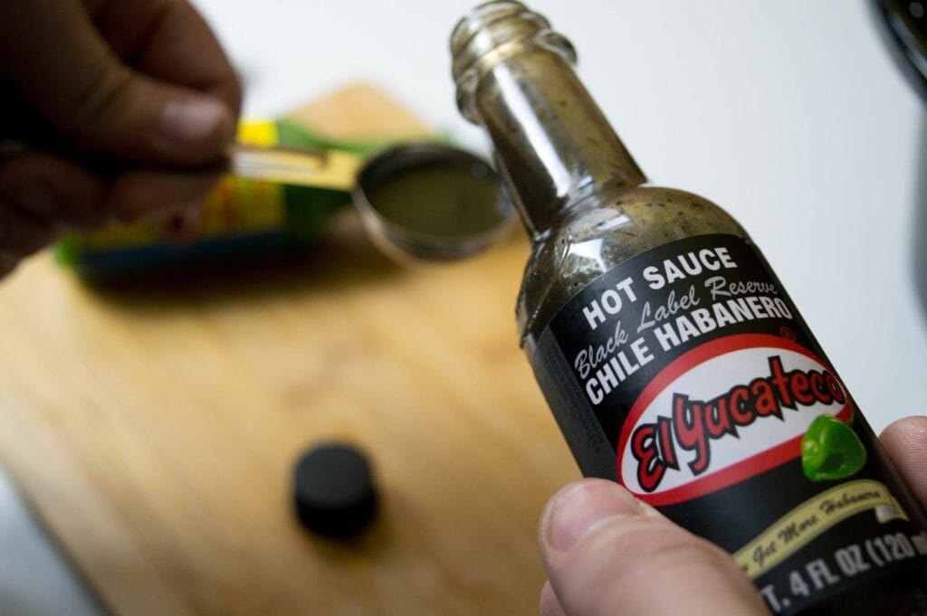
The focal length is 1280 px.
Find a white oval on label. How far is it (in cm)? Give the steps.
Position in the image: (712, 399)
Endpoints: (618, 469), (826, 366)
Span in the image = sqrt((826 - 618)**2 + (469 - 366)**2) = 232 px
Real span ~ 3.7 cm
Depth = focal length * real span / span in the image = 1280 * 3.7 / 232 = 20.4 cm
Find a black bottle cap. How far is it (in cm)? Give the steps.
Position in the image: (334, 490)
Endpoints: (326, 443), (341, 536)
Span in the image = sqrt((341 - 326)**2 + (536 - 443)**2) = 94 px
Real span ~ 2.3 cm
Depth = focal length * real span / span in the image = 1280 * 2.3 / 94 = 31.3 cm
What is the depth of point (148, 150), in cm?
32.4
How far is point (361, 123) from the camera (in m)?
0.416
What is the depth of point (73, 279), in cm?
36.9
